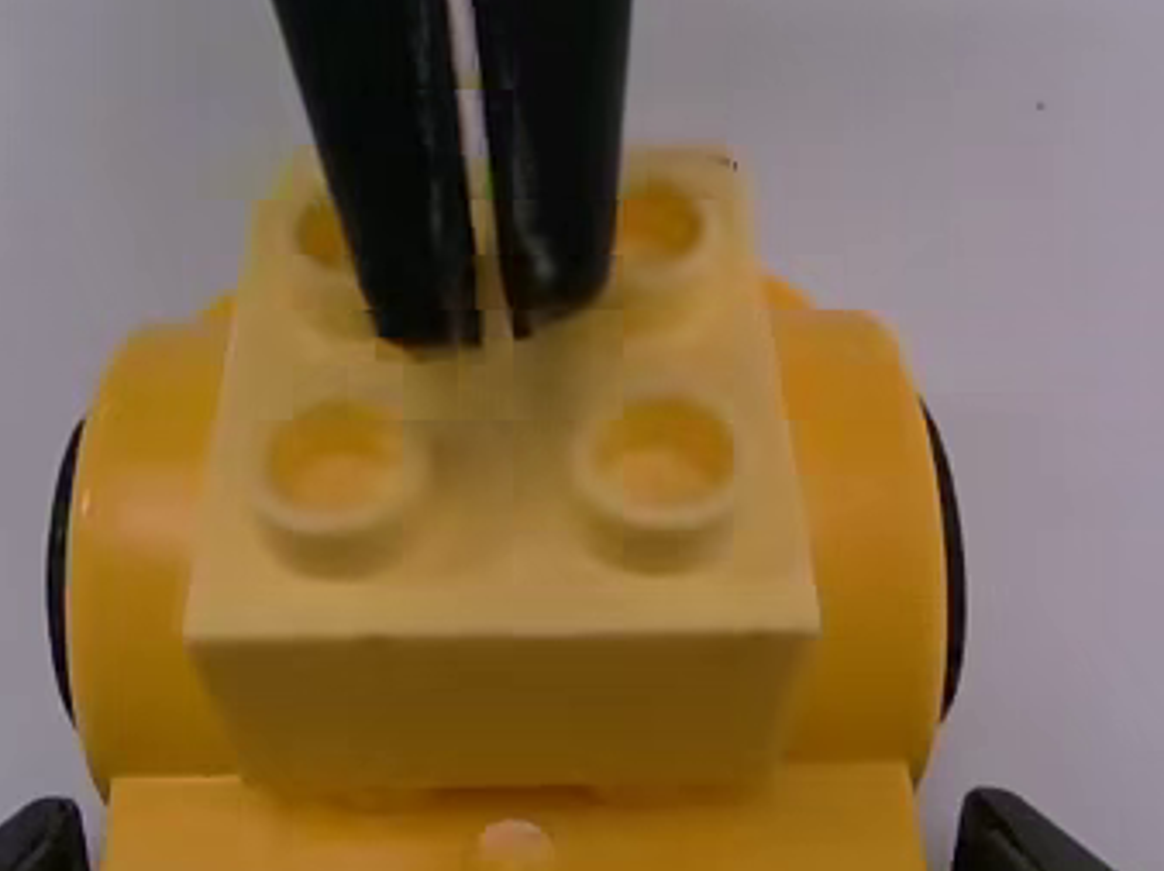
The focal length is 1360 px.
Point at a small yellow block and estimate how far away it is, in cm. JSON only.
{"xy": [507, 562], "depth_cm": 6.5}
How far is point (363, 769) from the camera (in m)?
0.074
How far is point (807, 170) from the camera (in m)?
0.141
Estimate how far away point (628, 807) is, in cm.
7.7
